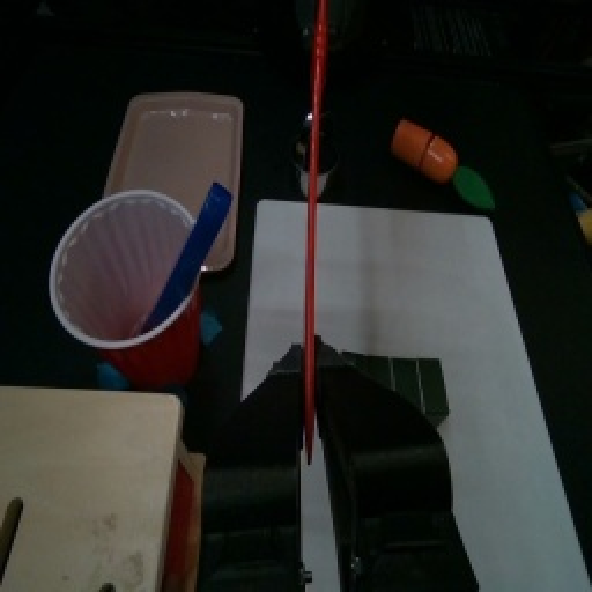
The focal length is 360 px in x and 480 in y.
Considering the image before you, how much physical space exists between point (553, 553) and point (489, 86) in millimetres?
470

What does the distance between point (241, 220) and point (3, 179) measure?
0.929 feet

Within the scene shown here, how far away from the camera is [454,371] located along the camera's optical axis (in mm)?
328

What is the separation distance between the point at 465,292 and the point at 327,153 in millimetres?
197

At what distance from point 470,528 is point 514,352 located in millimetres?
137

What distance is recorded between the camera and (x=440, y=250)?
0.387 metres

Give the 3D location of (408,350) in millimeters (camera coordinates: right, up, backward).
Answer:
(105, -34, -335)

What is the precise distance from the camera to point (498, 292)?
0.367m

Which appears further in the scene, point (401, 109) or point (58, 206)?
point (401, 109)

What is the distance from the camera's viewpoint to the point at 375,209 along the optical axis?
40.9cm

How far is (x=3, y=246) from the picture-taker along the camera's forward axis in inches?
14.61

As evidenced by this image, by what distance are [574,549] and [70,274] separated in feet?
1.327

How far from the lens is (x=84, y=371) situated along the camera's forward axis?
1.046ft

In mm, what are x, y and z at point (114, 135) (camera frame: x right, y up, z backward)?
(-232, 160, -450)

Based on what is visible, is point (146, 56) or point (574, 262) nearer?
point (574, 262)

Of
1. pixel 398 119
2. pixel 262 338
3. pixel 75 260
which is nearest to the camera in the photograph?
pixel 75 260

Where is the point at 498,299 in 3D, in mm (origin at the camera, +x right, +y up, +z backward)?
(207, 2, -363)

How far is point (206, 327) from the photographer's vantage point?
33.8cm

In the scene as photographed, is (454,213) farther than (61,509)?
Yes

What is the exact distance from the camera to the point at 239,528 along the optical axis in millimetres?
65

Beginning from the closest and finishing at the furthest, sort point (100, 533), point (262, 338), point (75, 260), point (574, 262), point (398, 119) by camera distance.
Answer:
point (100, 533), point (75, 260), point (262, 338), point (574, 262), point (398, 119)

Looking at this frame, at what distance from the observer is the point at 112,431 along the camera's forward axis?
19.8 cm

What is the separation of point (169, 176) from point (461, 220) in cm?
34.2
